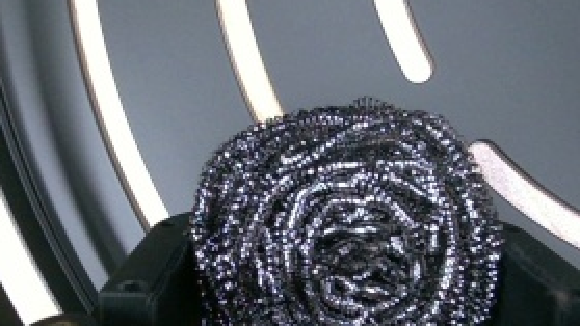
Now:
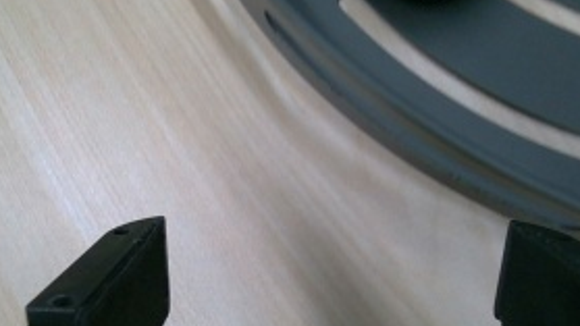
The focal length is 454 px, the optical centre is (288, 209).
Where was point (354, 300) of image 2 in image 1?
out of view
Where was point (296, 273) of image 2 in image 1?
out of view
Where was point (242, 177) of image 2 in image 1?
out of view
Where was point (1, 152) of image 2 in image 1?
out of view
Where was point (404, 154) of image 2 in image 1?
out of view
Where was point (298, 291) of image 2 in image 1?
out of view
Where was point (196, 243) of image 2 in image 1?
out of view
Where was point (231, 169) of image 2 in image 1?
out of view
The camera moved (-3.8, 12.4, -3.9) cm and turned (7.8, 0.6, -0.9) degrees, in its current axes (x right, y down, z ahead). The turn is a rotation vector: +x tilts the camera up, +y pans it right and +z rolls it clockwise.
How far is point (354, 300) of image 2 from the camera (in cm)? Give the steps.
Match in image 1: out of view, so can't triangulate
Depth by eye ≈ 15.2 cm
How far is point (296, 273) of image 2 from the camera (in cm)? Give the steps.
Match in image 1: out of view, so can't triangulate
Depth by eye ≈ 15.5 cm
